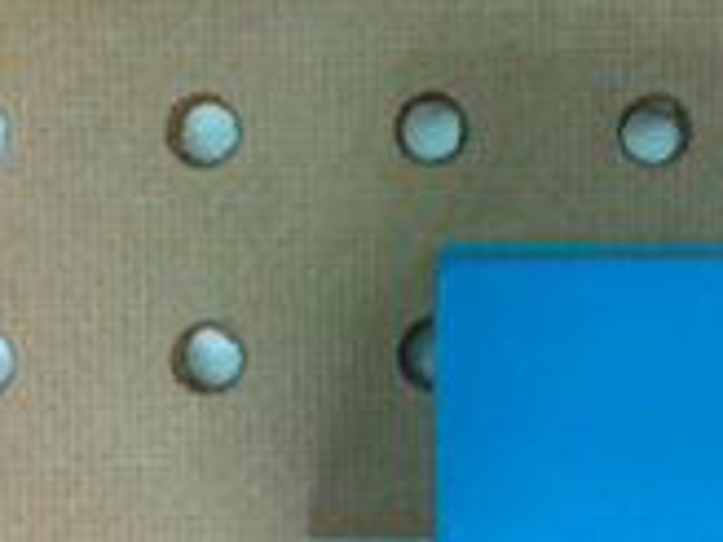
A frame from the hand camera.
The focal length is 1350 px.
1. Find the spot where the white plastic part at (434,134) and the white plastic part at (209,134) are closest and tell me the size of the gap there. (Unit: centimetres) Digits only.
1.9
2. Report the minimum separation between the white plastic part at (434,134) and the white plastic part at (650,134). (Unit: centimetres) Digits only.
1.9
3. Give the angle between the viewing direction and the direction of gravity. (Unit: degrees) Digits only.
5
